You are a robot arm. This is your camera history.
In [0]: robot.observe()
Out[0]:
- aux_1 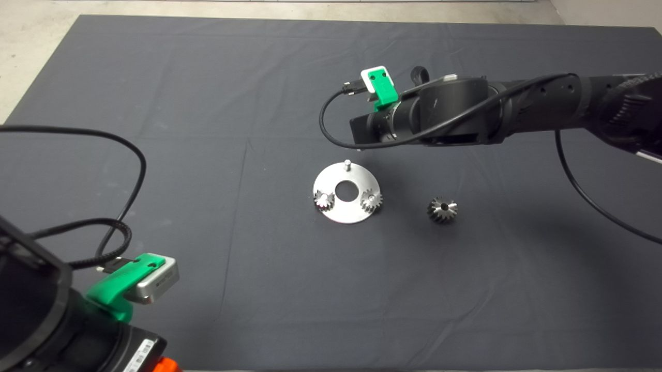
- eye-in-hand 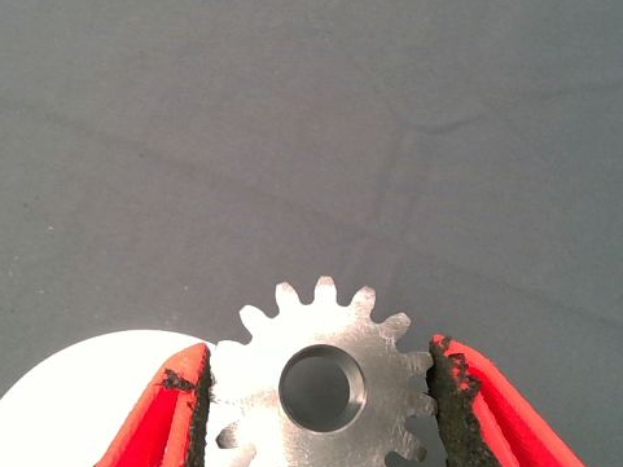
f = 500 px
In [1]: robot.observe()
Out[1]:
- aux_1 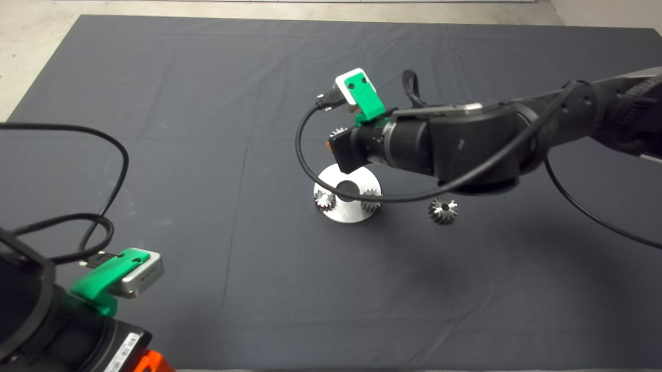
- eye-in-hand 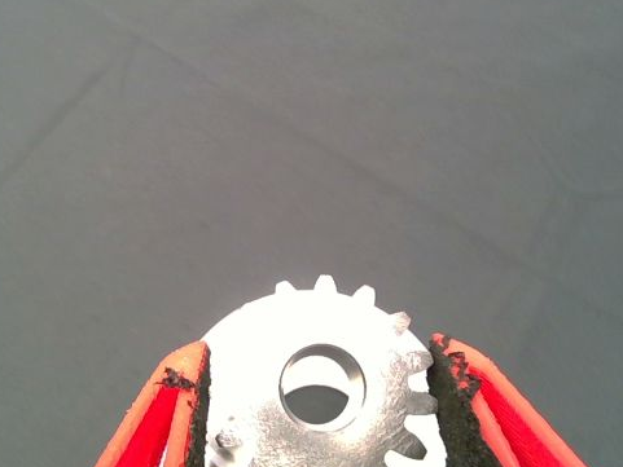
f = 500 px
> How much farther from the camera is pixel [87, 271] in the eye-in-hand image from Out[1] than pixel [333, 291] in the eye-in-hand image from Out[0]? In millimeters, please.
169 mm.
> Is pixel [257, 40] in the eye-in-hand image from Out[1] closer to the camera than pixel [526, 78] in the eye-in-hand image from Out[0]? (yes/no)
No.
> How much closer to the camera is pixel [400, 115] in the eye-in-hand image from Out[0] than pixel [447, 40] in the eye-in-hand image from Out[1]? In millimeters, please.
95 mm.
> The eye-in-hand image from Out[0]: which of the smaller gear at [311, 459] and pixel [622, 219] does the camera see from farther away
Pixel [622, 219].
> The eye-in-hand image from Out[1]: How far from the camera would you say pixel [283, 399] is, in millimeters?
~93 mm.
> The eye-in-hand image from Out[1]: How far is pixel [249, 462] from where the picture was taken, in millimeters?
~88 mm.
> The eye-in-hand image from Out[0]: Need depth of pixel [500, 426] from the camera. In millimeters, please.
~75 mm.
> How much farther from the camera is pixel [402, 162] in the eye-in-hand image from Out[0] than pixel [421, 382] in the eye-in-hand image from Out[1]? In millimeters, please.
121 mm.
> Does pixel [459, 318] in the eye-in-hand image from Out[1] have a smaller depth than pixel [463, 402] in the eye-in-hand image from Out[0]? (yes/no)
No.
